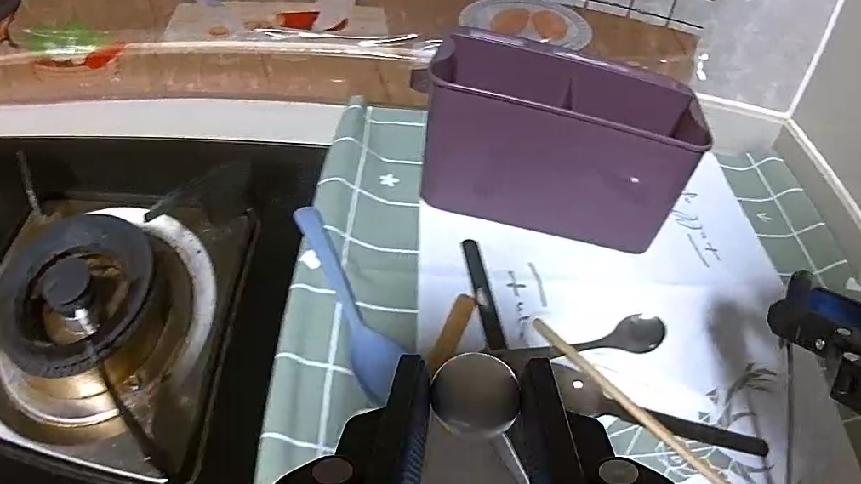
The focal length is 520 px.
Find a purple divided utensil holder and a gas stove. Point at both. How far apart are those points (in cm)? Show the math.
Purple divided utensil holder: at (561, 143), depth ≈ 32.4 cm
Gas stove: at (76, 304), depth ≈ 22.7 cm
Gap across the image ≈ 29.1 cm
Depth gap = 32.4 − 22.7 = 9.7 cm
Distance = √(gap across the image² + depth gap²) = √(29.1² + 9.7²) = 30.7 cm
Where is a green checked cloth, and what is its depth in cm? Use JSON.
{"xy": [335, 365], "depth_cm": 26.6}
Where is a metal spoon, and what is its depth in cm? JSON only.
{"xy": [475, 394], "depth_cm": 11.7}
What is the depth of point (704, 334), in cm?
33.2
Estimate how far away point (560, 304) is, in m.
0.333
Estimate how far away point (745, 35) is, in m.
0.431
